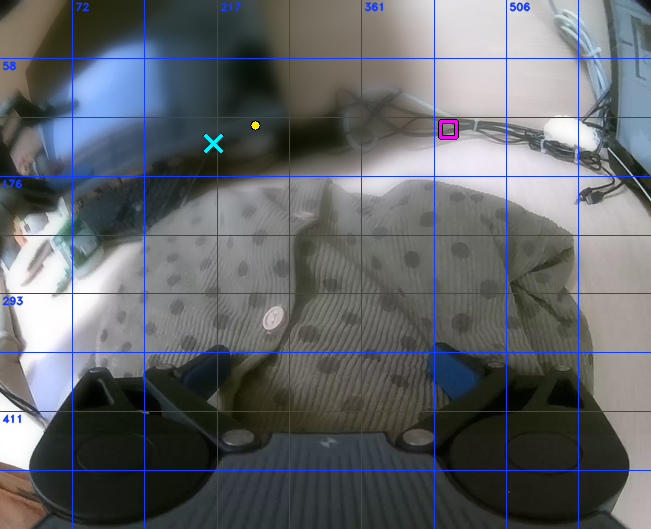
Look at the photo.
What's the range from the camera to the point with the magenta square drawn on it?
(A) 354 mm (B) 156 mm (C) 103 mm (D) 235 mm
(A) 354 mm

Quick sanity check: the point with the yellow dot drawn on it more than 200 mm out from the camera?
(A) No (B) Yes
(B) Yes

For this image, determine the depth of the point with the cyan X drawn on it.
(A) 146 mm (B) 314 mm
(B) 314 mm

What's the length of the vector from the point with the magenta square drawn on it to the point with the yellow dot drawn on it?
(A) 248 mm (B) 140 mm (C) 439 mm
(A) 248 mm

